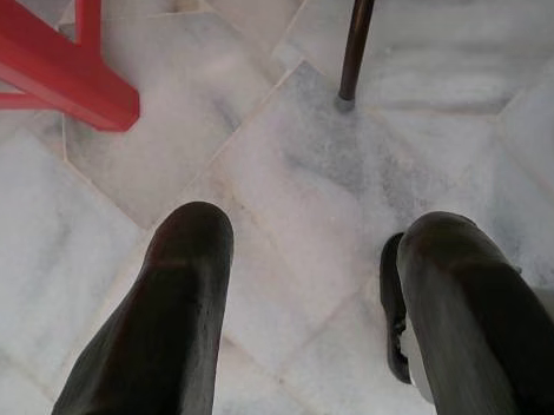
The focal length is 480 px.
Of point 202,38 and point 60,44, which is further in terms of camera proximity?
point 202,38

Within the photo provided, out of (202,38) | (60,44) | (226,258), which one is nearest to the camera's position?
(226,258)

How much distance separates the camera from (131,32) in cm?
69.1

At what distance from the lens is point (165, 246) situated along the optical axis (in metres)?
0.09

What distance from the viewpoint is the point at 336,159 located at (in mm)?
645

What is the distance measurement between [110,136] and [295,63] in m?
0.29

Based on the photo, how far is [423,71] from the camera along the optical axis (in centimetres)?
63.4

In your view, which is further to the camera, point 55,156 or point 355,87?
point 55,156

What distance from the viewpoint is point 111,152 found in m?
0.69

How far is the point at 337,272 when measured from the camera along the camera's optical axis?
0.64 meters

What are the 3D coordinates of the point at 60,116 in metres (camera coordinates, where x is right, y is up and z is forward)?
(-0.322, 0.136, 0.702)

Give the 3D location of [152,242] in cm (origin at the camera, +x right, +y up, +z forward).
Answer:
(-2.4, -0.7, 9.1)

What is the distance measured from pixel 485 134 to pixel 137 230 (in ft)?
1.63

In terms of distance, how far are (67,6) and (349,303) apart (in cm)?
59.6

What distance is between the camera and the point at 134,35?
69.0 centimetres

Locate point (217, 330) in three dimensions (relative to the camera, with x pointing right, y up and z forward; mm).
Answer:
(-11, -23, 90)

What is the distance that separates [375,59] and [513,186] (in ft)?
0.82

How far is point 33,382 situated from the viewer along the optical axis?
692 millimetres

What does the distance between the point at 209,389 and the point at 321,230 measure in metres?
0.57

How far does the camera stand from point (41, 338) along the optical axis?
27.29 inches

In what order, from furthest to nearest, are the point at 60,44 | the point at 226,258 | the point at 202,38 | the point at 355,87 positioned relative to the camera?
the point at 202,38, the point at 355,87, the point at 60,44, the point at 226,258

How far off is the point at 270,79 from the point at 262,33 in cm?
6.6
